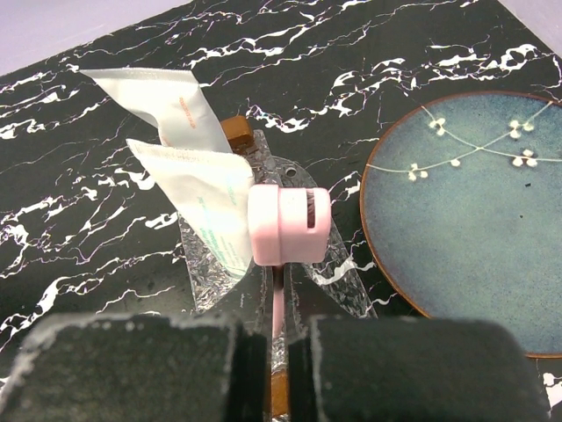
* **depth at the point at [99, 297]:** 29.6 centimetres
* **Distance (the point at [157, 122], the point at [151, 265]):** 18.3 centimetres
* **the point at [151, 265] to the point at [480, 260] depth separation:** 4.6 centimetres
* **the point at [61, 82] to the point at [480, 260] straight line:** 48.8 centimetres
* **farther one between the point at [231, 163] and the point at [61, 82]:** The point at [61, 82]
* **Euclidean distance the point at [77, 186] to the point at [99, 297]:** 12.3 centimetres
